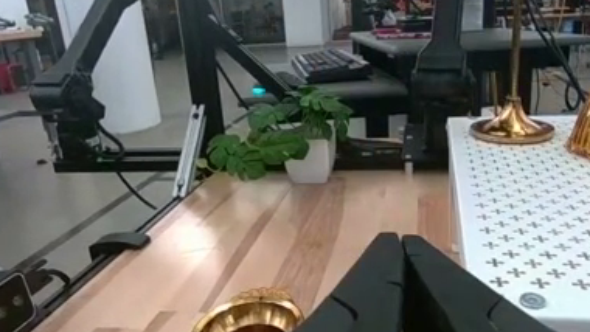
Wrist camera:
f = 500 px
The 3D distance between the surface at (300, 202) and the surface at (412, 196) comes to 144 mm.
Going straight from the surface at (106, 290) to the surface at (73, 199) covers 2749 mm.
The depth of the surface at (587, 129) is 326 mm.
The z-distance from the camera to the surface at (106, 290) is 490 mm.
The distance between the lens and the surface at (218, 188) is 730 mm.
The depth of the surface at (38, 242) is 2498 mm.
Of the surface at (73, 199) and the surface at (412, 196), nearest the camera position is the surface at (412, 196).
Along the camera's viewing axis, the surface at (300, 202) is 653 mm out.
